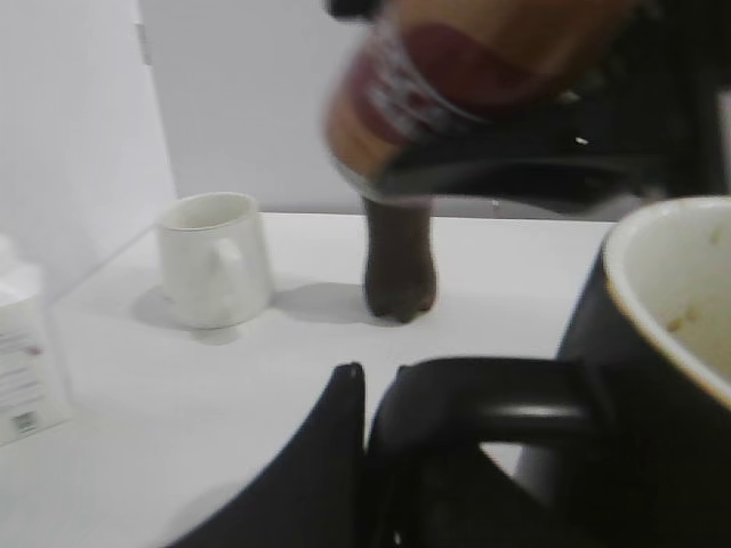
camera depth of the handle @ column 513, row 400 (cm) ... 7.2
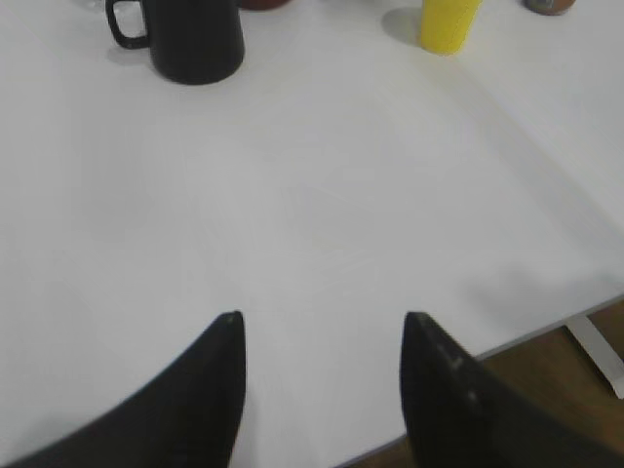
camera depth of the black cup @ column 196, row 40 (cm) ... 42.4
